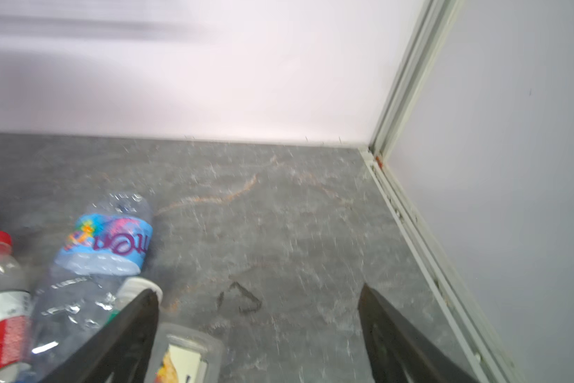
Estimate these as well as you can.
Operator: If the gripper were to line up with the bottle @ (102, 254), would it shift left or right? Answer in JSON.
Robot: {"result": "left"}
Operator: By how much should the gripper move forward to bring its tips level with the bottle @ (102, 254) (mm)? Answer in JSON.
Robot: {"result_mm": 122}
